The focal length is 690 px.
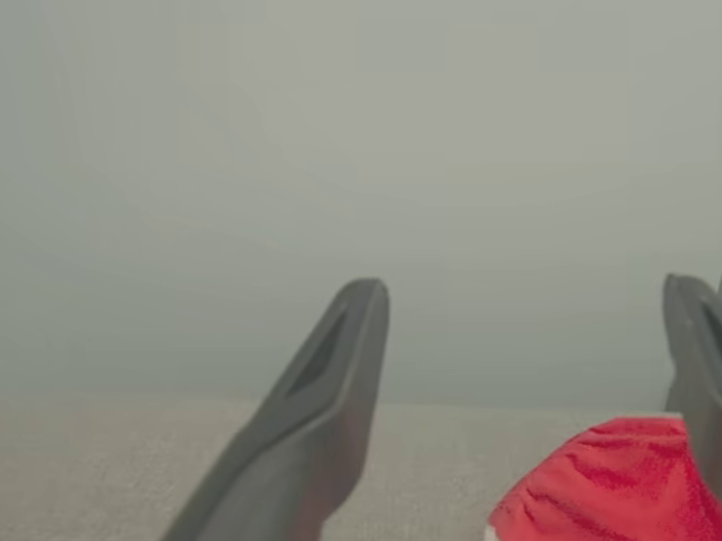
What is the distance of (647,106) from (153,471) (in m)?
0.460

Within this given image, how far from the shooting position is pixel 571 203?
61.2cm

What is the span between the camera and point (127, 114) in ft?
1.957

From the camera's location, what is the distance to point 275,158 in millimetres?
607

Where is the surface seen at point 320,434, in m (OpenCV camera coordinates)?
(-0.004, 0.018, 0.083)

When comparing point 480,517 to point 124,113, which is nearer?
point 480,517

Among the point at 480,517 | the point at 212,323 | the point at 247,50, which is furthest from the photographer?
the point at 212,323

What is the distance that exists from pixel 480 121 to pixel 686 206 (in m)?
0.214

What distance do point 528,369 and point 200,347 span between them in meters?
0.305

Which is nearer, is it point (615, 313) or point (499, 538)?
point (499, 538)

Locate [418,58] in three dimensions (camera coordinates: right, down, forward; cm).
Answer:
(4.4, -17.3, 56.3)

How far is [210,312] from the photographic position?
26.55 inches

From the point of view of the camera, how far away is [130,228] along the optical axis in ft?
2.106

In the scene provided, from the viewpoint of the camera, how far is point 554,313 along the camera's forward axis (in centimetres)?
66.1

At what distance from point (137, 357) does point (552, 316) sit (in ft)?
1.244

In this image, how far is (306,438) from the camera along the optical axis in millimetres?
82

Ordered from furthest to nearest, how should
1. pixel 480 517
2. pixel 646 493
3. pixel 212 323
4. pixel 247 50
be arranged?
pixel 212 323 → pixel 247 50 → pixel 480 517 → pixel 646 493

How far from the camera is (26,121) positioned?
605mm

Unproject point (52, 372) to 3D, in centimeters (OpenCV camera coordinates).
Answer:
(-26.7, 8.8, 70.9)

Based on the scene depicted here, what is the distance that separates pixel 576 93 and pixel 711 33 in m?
0.130

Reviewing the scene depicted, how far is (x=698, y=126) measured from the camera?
0.573m

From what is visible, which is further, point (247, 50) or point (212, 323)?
point (212, 323)
